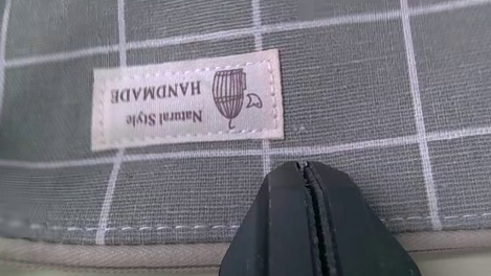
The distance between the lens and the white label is 10.9 cm.
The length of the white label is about 5.2 cm.
